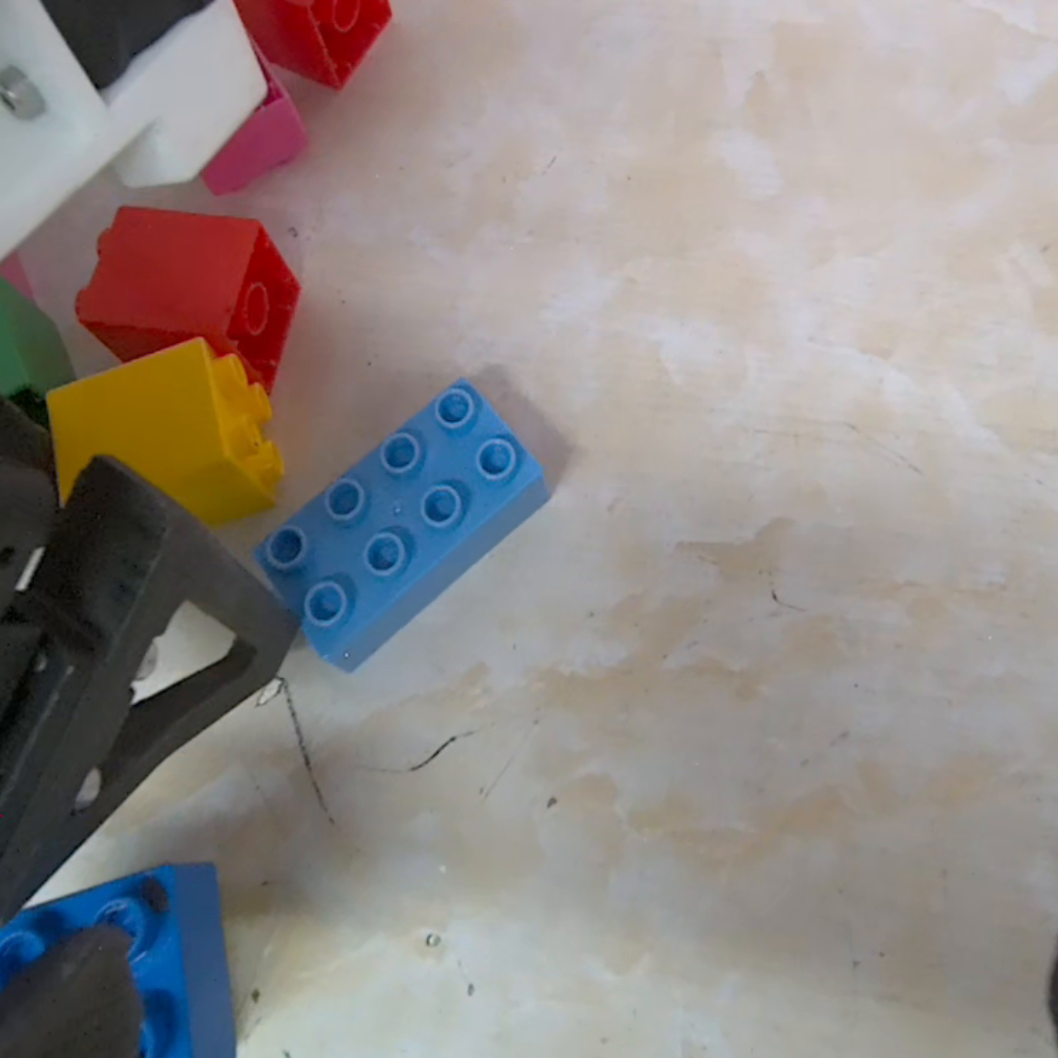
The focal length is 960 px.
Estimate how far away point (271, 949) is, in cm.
21.1
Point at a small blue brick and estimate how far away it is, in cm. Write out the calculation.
Pixel: (368, 553)
Edges: (299, 612), (511, 431)
Span in pixels = √((511 − 299)² + (612 − 431)²) = 279 px
Actual span ≈ 6.2 cm
Depth = focal length × actual span / span in pixels = 960 × 6.2 / 279 = 21.3 cm
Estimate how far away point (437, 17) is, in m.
0.306
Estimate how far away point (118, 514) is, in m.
0.150
